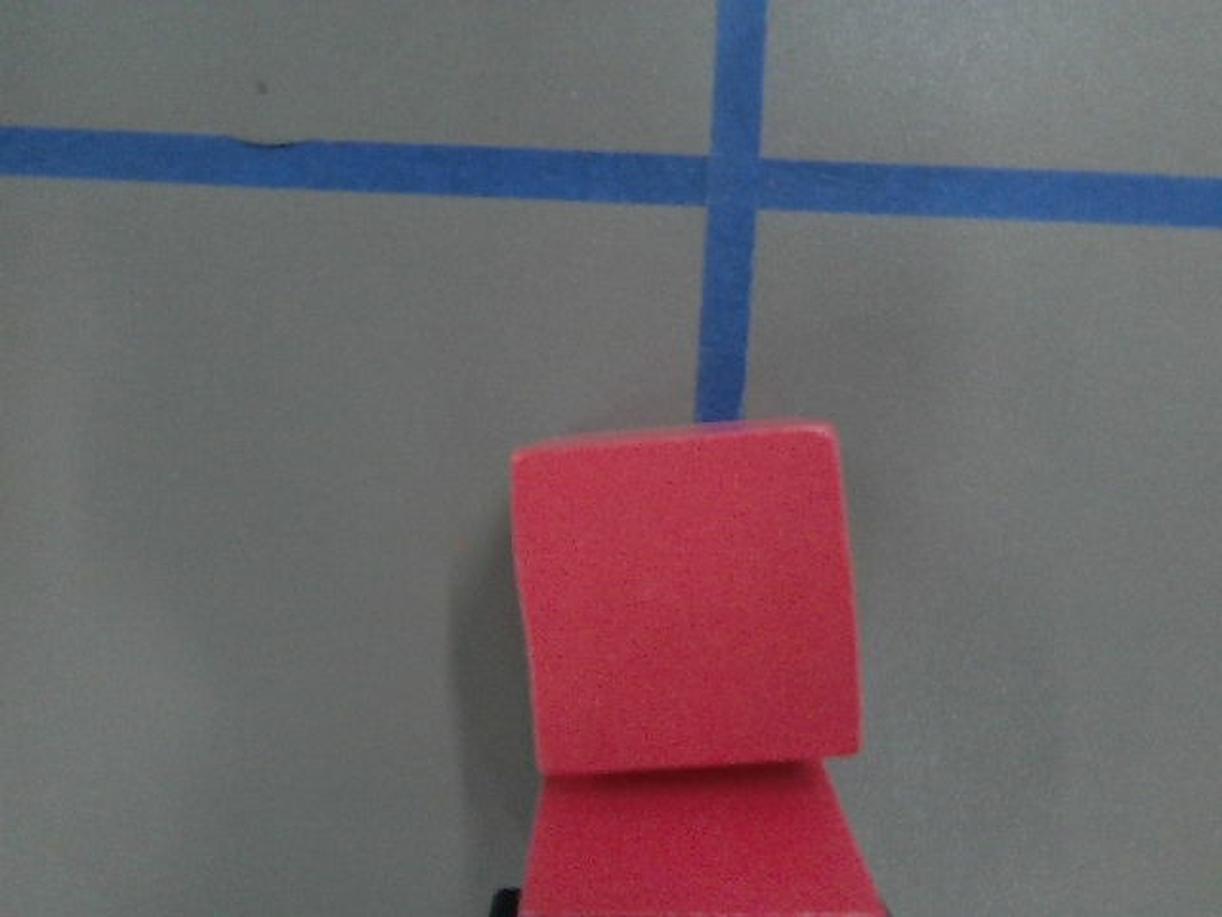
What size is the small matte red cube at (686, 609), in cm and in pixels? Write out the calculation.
Real size ≈ 5.2 cm
Endpoints: (672, 431), (699, 764)
Size in pixels = √((699 − 672)² + (764 − 431)²) = 334 px
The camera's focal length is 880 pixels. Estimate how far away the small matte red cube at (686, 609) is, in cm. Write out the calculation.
Depth = focal length × real size ÷ size in pixels = 880 × 5.2 ÷ 334 = 13.7 cm
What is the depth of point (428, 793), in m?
0.189
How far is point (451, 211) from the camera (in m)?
0.181
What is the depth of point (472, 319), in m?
0.182
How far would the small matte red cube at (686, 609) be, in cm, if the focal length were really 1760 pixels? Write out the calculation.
Depth = focal length × real size ÷ size in pixels = 1760 × 5.2 ÷ 334 = 27.4 cm
